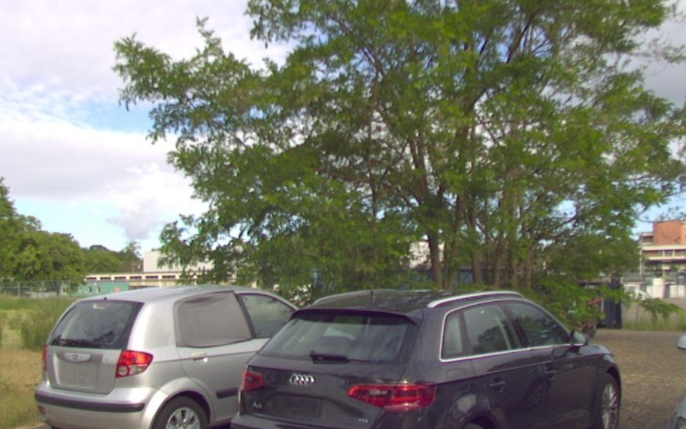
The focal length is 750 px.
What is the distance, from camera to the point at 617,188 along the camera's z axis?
472 inches

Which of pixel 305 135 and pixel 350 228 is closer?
pixel 350 228

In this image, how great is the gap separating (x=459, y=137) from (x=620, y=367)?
4458 mm

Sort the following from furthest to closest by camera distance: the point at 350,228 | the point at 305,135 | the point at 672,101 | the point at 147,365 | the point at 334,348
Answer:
the point at 672,101
the point at 305,135
the point at 350,228
the point at 147,365
the point at 334,348

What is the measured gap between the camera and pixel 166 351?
6212 mm

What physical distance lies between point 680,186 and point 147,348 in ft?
44.1

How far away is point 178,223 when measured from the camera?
11.8 meters

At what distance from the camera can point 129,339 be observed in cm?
602

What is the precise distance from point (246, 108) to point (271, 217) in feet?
5.60

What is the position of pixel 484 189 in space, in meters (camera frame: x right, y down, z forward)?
(2.10, -0.35, 11.37)

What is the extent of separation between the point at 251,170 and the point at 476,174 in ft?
10.9

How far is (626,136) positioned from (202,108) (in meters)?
6.29

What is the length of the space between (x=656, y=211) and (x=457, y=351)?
1034 cm

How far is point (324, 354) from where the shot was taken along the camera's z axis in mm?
4766

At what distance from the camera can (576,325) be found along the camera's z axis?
625 cm

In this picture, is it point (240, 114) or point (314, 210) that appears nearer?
point (314, 210)

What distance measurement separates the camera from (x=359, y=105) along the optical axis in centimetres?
1114

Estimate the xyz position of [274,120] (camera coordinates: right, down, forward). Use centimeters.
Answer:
(-107, -138, 1157)

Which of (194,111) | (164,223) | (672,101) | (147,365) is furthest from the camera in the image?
(672,101)

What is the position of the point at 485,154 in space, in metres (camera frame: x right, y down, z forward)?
(2.15, -0.87, 11.58)

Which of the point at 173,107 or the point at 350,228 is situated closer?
the point at 350,228

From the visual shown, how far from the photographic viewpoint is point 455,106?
9456mm

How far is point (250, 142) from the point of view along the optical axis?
1219 cm
